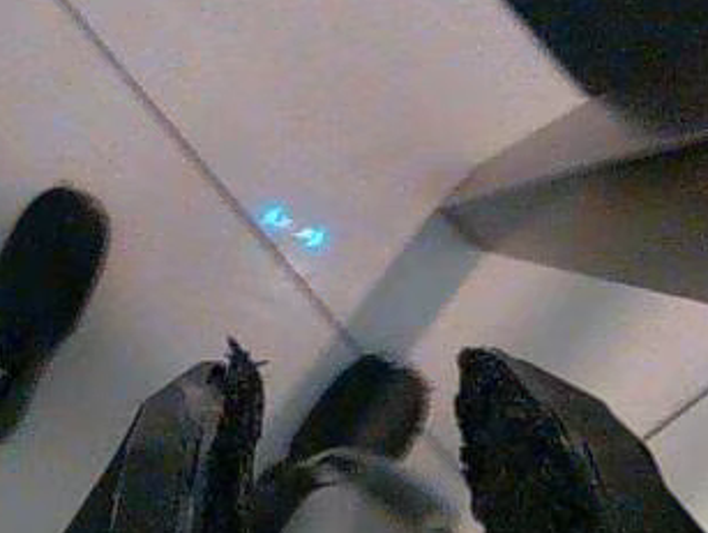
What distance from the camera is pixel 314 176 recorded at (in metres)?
0.632

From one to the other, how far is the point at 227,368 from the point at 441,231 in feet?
1.748

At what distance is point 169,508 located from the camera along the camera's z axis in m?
0.079

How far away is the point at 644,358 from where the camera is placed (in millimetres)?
626

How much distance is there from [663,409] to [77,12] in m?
0.476

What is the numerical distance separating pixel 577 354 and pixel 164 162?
0.305 metres

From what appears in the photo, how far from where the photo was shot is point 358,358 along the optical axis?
0.626 metres

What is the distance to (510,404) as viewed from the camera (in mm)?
104

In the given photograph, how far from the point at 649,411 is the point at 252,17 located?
14.64 inches

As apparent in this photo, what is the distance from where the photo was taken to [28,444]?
24.77 inches

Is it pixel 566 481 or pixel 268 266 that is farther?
pixel 268 266

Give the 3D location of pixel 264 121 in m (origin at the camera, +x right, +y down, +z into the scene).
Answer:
(-0.062, -0.099, 0.633)

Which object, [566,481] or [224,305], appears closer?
[566,481]

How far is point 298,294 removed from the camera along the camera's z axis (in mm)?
631

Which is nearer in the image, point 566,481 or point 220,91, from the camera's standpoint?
point 566,481

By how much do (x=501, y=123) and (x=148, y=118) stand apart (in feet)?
0.782

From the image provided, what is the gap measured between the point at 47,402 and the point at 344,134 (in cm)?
27.5

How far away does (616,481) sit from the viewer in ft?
0.277

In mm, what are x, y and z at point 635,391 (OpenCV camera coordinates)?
(182, 81, 625)

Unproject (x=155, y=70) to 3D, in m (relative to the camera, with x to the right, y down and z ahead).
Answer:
(-0.137, -0.136, 0.634)

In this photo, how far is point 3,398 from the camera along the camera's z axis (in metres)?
0.590
